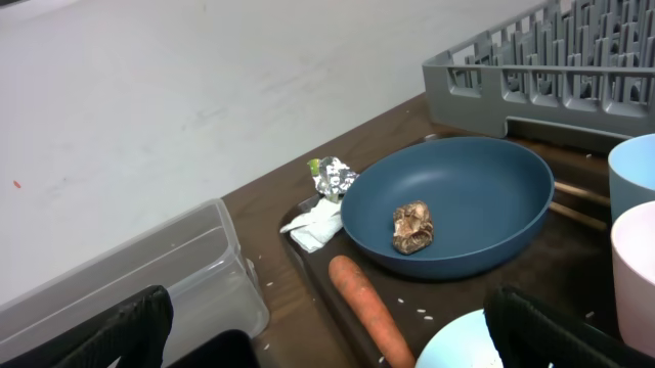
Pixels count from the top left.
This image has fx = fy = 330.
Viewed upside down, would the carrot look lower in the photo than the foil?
no

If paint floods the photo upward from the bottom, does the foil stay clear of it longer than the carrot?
yes

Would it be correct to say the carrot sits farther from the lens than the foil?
no

